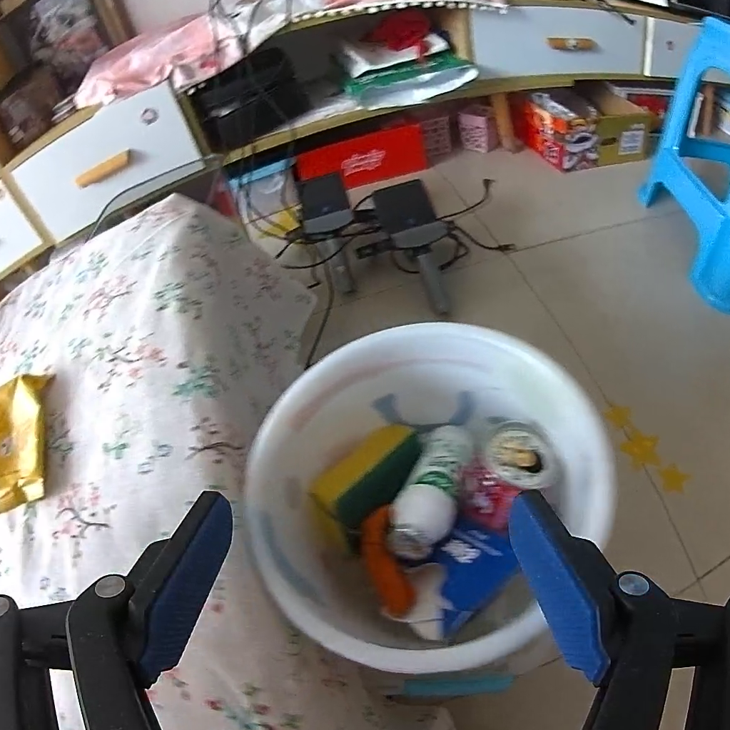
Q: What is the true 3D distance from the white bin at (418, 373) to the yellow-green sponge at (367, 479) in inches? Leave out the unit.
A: 3.0
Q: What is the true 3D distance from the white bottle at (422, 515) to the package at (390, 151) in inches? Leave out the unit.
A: 33.2
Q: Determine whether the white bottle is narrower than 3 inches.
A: Yes.
